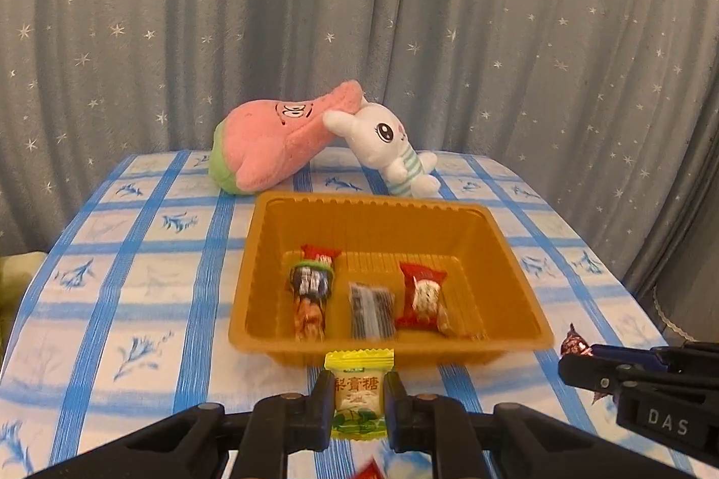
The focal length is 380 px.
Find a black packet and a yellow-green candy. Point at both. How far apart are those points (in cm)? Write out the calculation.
Black packet: at (371, 308), depth ≈ 36.0 cm
Yellow-green candy: at (360, 398), depth ≈ 13.9 cm
Offset in the image plane ≈ 2.5 cm
Depth offset = 36.0 − 13.9 = 22.1 cm
Straight-line distance = √(offset in the image plane² + depth offset²) = √(2.5² + 22.1²) = 22.2 cm
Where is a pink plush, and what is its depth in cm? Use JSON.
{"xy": [275, 140], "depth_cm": 47.4}
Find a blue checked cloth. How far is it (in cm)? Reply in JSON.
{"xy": [133, 292], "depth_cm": 36.5}
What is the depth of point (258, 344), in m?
0.266
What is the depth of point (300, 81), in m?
0.675
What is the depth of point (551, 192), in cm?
95.0
